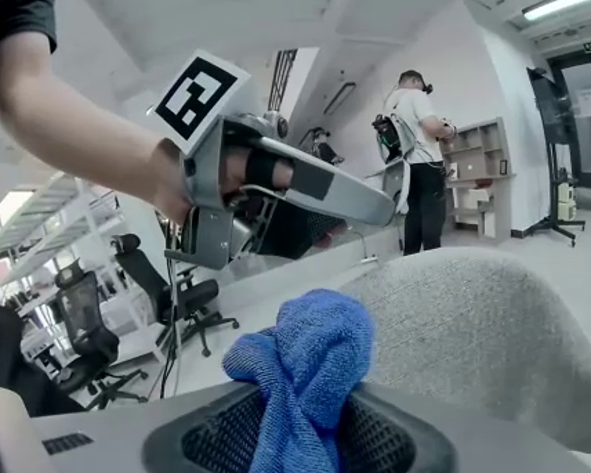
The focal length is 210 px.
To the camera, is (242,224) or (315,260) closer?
(242,224)

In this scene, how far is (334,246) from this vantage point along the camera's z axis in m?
2.453

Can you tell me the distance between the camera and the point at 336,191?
138 mm

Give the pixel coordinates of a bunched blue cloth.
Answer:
(307, 363)

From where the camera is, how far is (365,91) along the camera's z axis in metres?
3.613

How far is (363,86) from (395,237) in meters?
3.036

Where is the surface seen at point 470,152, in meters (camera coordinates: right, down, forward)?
(2.083, -1.105, 2.089)

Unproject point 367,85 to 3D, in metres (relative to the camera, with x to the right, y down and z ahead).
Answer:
(1.294, -2.842, 3.475)

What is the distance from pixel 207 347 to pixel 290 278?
1.188 m

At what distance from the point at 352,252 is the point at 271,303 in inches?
45.27

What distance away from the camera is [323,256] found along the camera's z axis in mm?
2425

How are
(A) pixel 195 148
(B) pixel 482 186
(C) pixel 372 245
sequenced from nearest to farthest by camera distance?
(A) pixel 195 148, (B) pixel 482 186, (C) pixel 372 245

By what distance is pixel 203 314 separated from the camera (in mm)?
1779

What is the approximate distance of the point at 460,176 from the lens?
7.700ft

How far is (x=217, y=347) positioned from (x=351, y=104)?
490.1 centimetres

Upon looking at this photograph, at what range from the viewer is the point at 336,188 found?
138 millimetres

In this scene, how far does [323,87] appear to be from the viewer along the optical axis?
3.741 metres

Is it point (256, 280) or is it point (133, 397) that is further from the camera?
point (256, 280)
